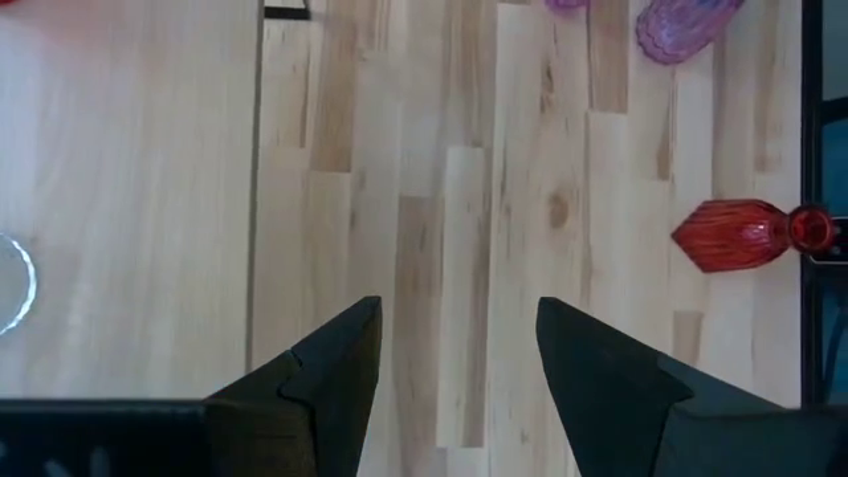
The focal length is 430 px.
The approach-axis offset between the TCP and the red bottle vase seen at 734,233 is 24 centimeters.
For the arm to point straight at the ribbed pink vase seen at 679,24, its up/down shift in the gripper's own frame is 11 centimeters up.
Measured left/right from the fingertips, the red bottle vase seen at 734,233 sits 25 centimeters right.
The forward offset of the ribbed pink vase seen at 679,24 from the gripper's fingertips along the gripper's axis is 34 centimeters.
To center on the ribbed pink vase seen at 679,24, the arm must translate right.
